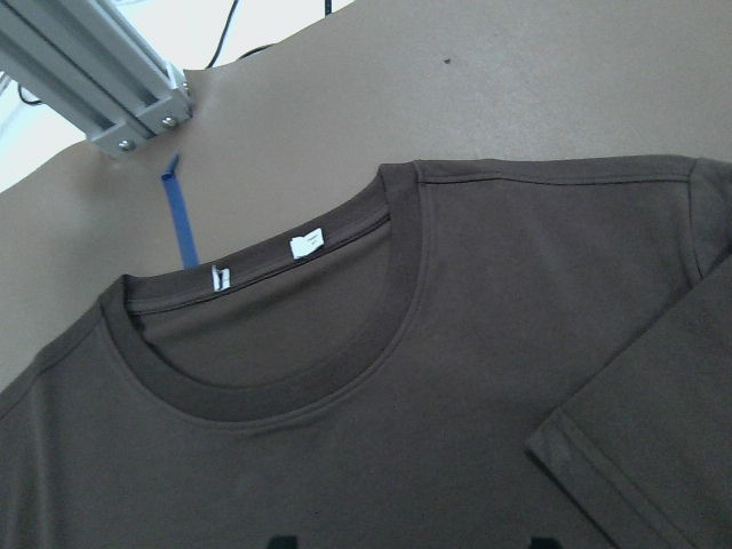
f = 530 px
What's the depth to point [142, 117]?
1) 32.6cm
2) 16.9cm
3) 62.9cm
1) 32.6cm
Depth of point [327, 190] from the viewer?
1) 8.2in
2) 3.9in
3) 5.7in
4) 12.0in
4) 12.0in
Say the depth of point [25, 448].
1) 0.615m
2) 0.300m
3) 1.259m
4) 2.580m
2) 0.300m
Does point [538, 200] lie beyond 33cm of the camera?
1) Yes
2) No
2) No
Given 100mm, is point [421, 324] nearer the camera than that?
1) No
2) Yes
1) No
